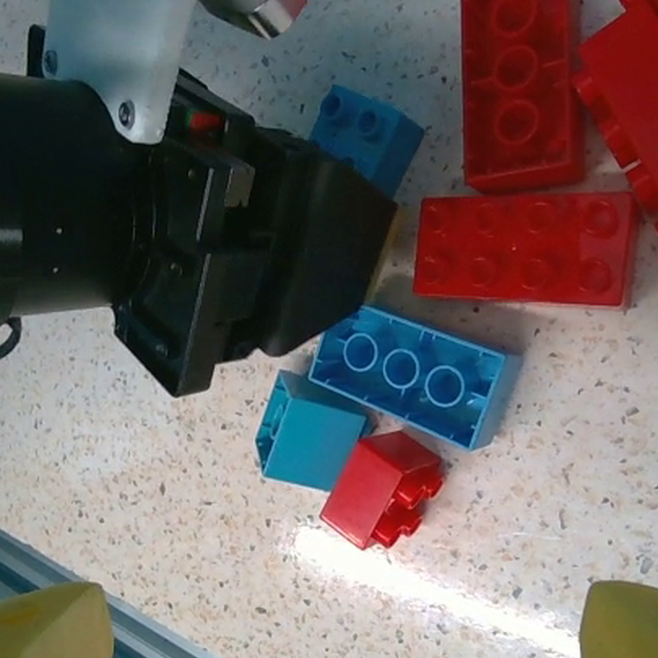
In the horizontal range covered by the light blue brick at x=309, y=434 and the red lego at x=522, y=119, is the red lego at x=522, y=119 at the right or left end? Right.
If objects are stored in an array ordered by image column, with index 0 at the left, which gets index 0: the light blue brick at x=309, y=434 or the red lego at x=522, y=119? The light blue brick.
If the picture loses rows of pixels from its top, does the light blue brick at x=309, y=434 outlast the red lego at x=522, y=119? Yes.
